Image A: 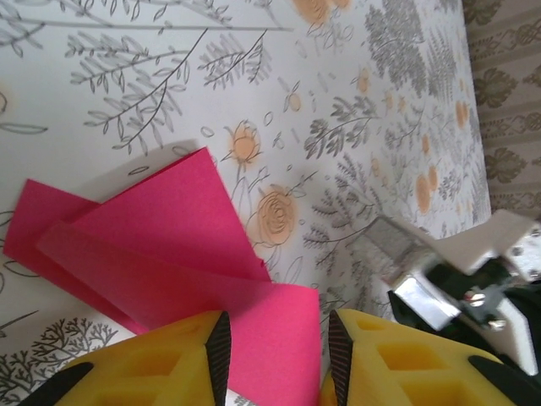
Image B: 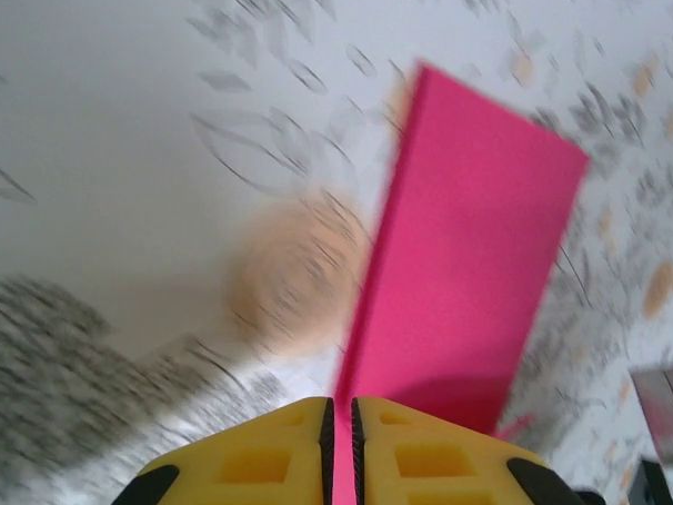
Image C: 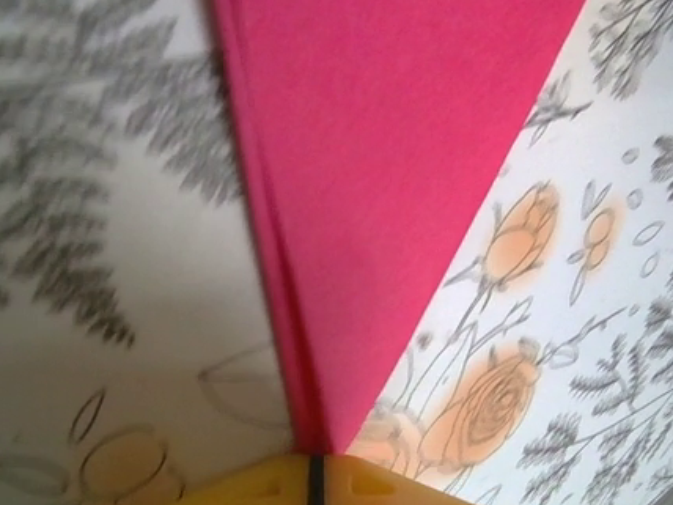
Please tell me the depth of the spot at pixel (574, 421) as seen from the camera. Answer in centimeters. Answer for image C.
15.6 centimeters
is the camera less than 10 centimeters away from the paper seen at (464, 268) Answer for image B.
no
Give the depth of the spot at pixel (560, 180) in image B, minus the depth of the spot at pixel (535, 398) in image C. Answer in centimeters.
3.0 centimeters
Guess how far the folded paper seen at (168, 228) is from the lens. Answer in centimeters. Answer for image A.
12.0 centimeters
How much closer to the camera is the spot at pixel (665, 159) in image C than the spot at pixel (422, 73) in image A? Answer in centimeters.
22.3 centimeters
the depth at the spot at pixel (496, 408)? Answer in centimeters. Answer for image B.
18.0 centimeters
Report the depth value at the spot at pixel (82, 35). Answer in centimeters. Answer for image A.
10.2 centimeters
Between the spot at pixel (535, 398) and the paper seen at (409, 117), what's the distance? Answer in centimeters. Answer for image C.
8.3 centimeters
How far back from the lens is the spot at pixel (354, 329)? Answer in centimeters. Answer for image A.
7.5 centimeters
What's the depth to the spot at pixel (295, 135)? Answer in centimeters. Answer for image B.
9.7 centimeters
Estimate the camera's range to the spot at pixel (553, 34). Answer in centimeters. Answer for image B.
14.3 centimeters
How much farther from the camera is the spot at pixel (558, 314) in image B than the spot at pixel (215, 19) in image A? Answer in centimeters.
5.1 centimeters
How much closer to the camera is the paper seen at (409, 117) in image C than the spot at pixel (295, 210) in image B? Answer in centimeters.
2.3 centimeters
